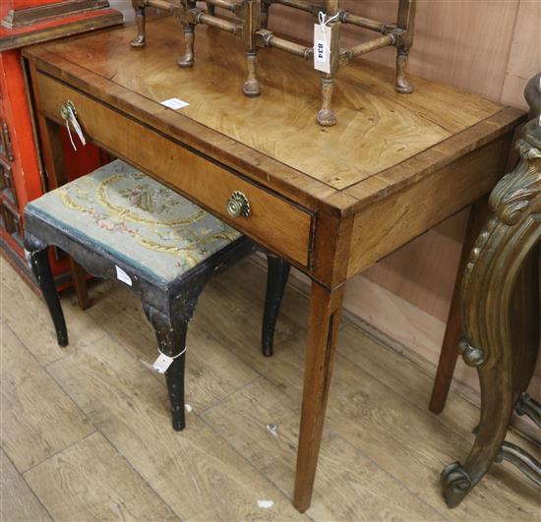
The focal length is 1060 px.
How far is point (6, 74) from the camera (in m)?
2.351
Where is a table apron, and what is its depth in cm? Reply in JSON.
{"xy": [187, 172], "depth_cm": 201.3}
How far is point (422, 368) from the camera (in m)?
2.584
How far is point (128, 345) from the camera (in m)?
2.649
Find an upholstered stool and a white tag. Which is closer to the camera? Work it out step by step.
Upholstered stool: at (143, 253), depth ≈ 218.1 cm
White tag: at (322, 47), depth ≈ 193.2 cm
Compare the depths: 193.2 < 218.1
Answer: white tag
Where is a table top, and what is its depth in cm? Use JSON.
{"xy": [281, 111], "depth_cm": 201.7}
